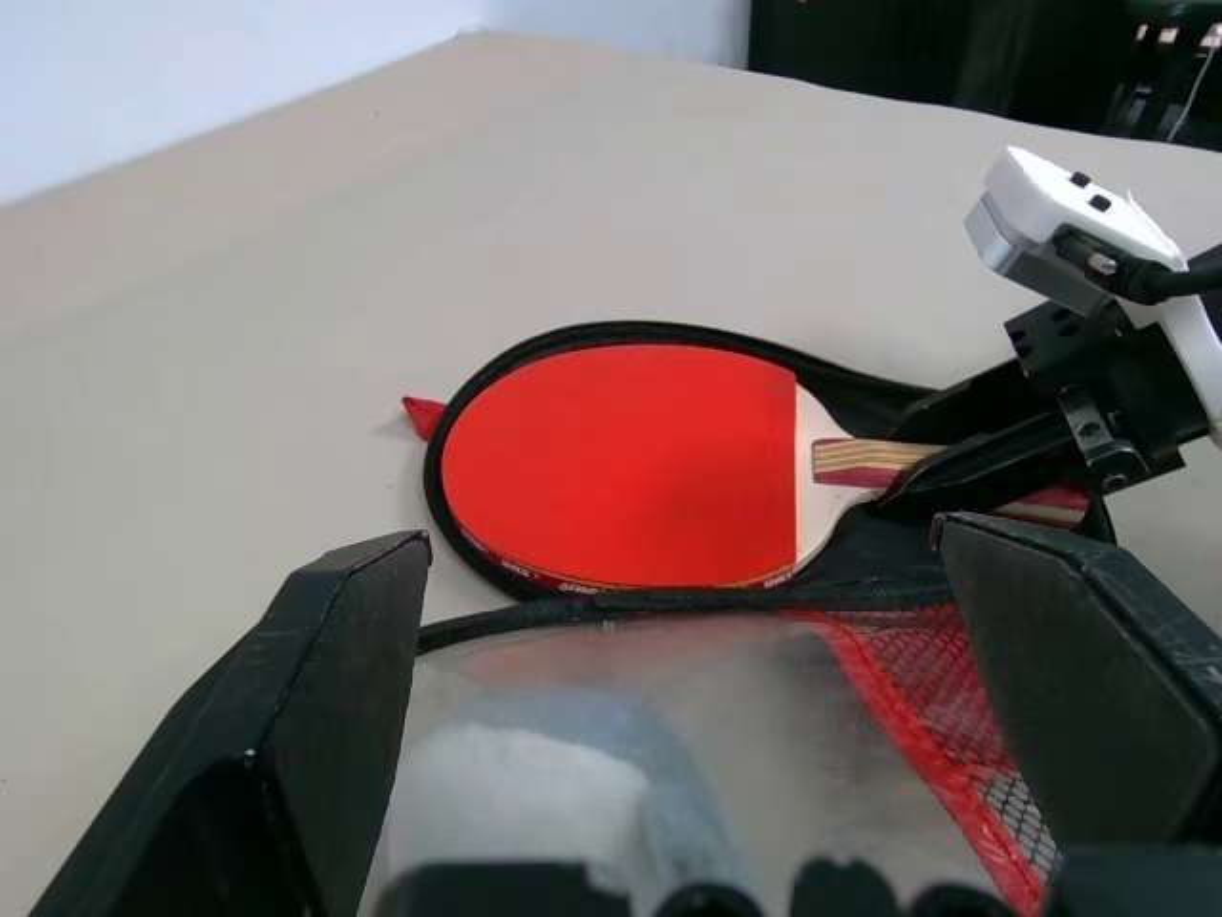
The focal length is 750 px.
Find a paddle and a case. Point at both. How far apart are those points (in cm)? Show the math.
Paddle: pixel (623, 469), depth ≈ 29.8 cm
Case: pixel (892, 409), depth ≈ 32.5 cm
Difference in the image plane ≈ 12.1 cm
Depth difference = 32.5 - 29.8 = 2.7 cm
Total distance = sqrt(difference in the image plane^2 + depth difference^2) = sqrt(12.1^2 + 2.7^2) = 12.4 cm
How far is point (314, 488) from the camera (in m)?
0.301
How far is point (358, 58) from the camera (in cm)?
71.9
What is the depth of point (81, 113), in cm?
55.0
